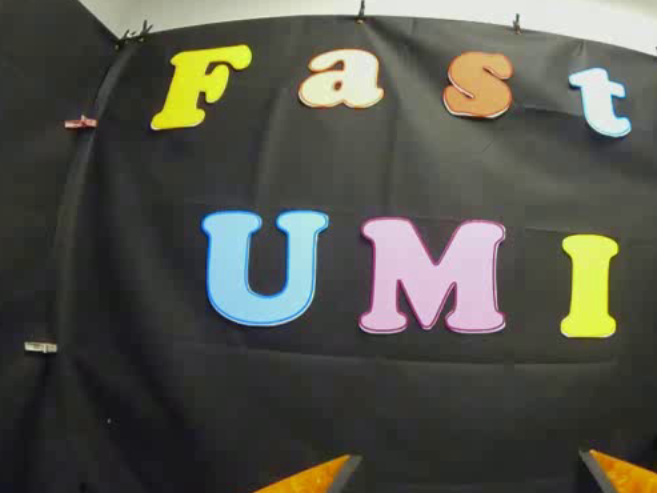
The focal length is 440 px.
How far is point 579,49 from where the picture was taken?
46.67 inches

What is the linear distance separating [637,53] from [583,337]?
3.975ft

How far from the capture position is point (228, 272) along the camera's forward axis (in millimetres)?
1123

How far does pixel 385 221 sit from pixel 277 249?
0.285 metres

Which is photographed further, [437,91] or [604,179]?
[437,91]

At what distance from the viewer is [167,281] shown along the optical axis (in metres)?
1.152

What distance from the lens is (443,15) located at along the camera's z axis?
1.344m

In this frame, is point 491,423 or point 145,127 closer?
point 491,423

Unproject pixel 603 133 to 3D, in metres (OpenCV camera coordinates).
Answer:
(0.784, -0.411, 1.075)

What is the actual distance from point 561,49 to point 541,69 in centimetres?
15.6

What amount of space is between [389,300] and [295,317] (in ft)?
0.775

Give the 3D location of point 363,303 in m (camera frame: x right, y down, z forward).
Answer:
(0.080, 0.154, 1.036)

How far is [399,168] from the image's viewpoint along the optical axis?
1133mm

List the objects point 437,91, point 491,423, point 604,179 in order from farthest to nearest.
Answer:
point 437,91 > point 604,179 > point 491,423

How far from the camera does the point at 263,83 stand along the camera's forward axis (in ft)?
4.284

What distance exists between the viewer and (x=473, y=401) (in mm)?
929

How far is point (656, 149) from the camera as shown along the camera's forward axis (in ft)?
3.384

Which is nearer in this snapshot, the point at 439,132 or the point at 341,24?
the point at 439,132

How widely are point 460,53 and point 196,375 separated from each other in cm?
131.5

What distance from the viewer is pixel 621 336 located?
909 millimetres

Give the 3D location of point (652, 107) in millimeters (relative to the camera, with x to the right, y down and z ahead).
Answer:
(1006, -567, 1077)

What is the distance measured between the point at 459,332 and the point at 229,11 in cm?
161.9

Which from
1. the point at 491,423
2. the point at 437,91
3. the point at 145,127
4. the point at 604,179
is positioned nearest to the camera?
the point at 491,423
